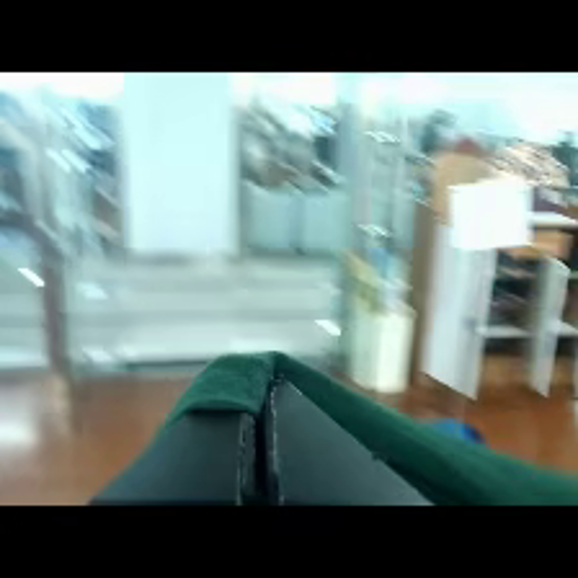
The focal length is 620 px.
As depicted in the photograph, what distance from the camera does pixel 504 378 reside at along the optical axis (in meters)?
2.509

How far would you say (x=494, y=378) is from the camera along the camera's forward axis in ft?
8.206

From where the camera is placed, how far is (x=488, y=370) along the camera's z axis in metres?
2.496

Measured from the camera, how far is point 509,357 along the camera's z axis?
8.231ft
